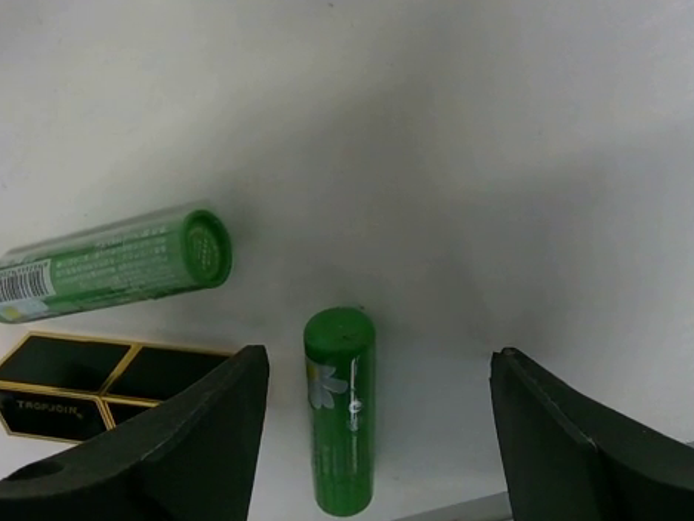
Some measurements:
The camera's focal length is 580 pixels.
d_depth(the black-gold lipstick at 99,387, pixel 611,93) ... 55 millimetres
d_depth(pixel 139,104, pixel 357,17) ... 21 millimetres
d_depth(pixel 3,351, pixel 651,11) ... 93 millimetres
